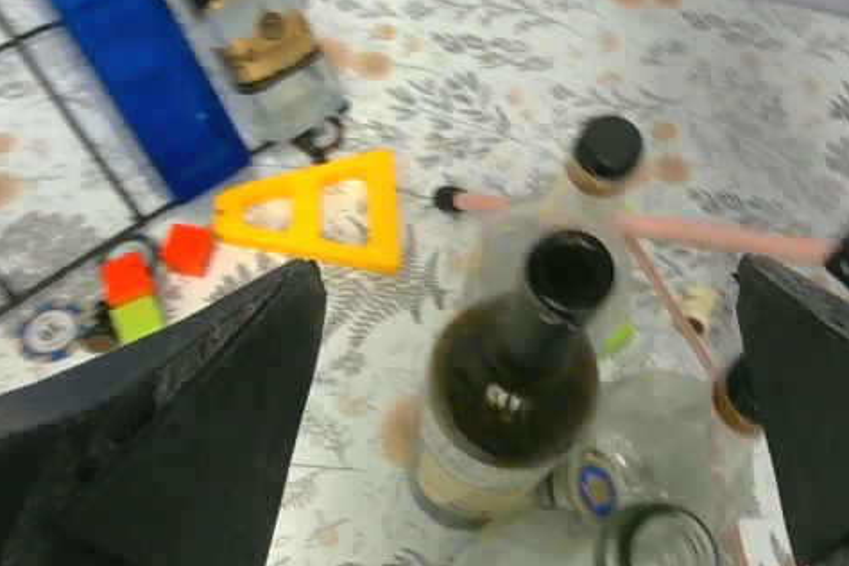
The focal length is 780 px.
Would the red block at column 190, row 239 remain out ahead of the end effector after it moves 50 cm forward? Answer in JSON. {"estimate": false}
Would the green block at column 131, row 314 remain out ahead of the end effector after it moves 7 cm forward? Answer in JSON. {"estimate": true}
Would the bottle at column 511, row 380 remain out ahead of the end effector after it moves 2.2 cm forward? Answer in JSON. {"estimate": true}
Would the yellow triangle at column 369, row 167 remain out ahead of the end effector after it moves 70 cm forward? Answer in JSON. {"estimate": false}
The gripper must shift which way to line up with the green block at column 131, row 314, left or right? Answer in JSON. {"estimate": "left"}
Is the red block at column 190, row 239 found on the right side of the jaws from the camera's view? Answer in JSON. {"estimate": false}
